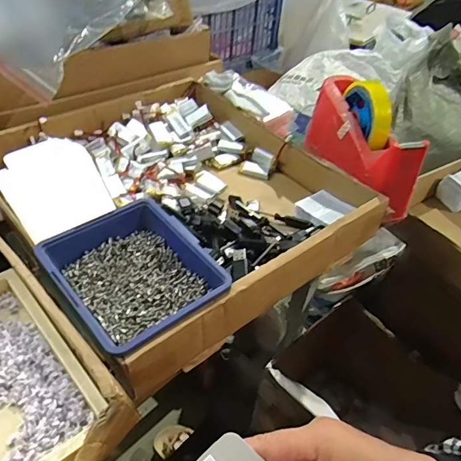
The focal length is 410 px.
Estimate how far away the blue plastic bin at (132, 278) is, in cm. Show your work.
Opposite edges: (68, 314), (193, 234)
Physical span ≈ 13.7 cm
Apparent span = √((193 - 68)² + (314 - 234)²) = 148 px
Depth = focal length · physical span / apparent span = 410 · 13.7 / 148 = 38.0 cm
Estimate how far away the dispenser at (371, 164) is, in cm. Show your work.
Opposite edges: (319, 93), (416, 183)
Physical span ≈ 16.7 cm
Apparent span = √((416 - 319)² + (183 - 93)²) = 132 px
Depth = focal length · physical span / apparent span = 410 · 16.7 / 132 = 51.9 cm
